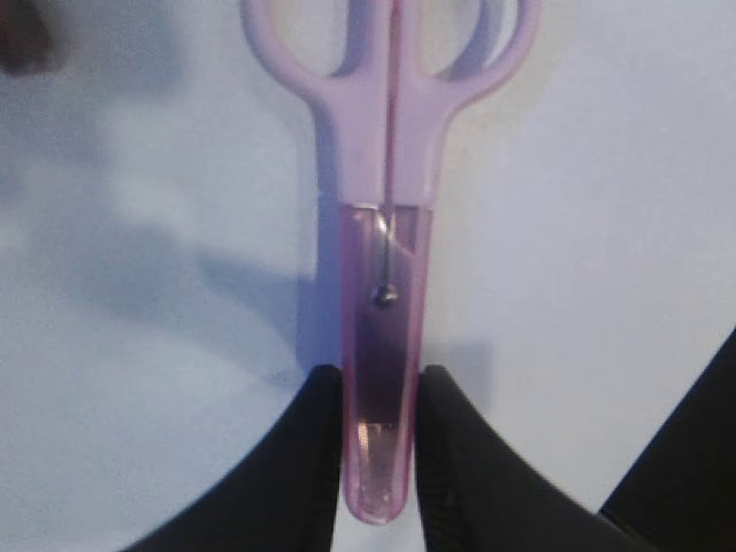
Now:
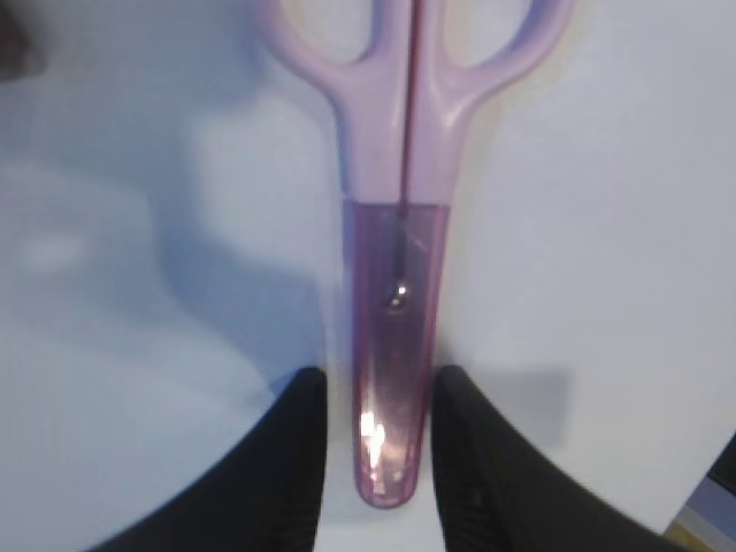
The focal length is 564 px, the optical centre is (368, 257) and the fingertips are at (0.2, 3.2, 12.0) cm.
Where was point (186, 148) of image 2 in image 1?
[180, 153]
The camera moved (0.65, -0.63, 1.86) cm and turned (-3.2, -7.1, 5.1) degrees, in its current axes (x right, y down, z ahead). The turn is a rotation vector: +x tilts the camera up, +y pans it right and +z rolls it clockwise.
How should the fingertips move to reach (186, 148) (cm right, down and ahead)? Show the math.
In image 1: (180, 153)
Lens distortion: small
Corrected for the turn = (180, 153) rotated by (3.2, 7.1, -5.1) degrees = (244, 138)
Disparity in x = 244 − 186 = 58 px
Pixels from centre = 244 − 368 = -124 px
Depth = (focal length × move right − pixels from centre × move ahead) / disparity = (564 × 0.65 − (-124) × 1.86) / 58 = (366.6 − (-230.64)) / 58 = 597.24 / 58 = 10.3 cm
Right of the camera = (x − centre x) × depth / focal length = (186 − 368) × 10.3 / 564 = -3.3 cm
Down from the camera = (y − centre y) × depth / focal length = (148 − 257) × 10.3 / 564 = -2.0 cm
From the fingertips = (right, down, depth) − fingertips = (-3.3, -2.0, 10.3) − (0.2, 3.2, 12.0) = (-3.5, -5.2, -1.7) cm
Between the fingers? no
